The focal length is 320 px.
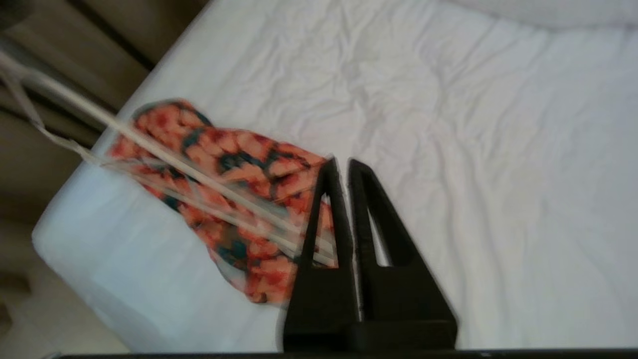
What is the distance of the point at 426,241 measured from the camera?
1.970 ft

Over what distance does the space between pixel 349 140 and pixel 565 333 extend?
0.510 m

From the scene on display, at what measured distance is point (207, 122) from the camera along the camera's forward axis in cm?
75.6

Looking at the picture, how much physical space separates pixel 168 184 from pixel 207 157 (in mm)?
109

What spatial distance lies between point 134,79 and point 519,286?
4.788ft

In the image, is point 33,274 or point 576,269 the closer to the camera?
point 576,269

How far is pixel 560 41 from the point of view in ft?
2.215

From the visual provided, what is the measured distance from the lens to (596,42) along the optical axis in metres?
0.658

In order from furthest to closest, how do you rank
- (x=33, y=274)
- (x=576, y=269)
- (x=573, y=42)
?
(x=33, y=274) > (x=573, y=42) > (x=576, y=269)

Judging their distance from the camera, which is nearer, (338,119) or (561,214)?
(561,214)

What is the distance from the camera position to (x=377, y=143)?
68.0 centimetres

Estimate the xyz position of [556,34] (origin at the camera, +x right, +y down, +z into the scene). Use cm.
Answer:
(51.0, -31.1, 68.1)

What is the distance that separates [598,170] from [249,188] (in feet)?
2.190

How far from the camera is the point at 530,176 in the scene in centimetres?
60.2

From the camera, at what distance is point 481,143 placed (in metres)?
0.638

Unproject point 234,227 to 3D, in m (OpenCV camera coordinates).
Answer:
(-0.177, 0.099, 0.664)

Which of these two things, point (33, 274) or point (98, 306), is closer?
point (98, 306)

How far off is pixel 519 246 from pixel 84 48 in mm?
1403

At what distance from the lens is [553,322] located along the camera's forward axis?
20.62 inches

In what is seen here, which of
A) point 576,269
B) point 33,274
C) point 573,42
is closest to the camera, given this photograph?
point 576,269

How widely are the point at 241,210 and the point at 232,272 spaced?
0.126m

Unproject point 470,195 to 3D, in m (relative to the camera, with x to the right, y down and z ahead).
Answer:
(0.288, 0.031, 0.609)

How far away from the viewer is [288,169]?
654 millimetres
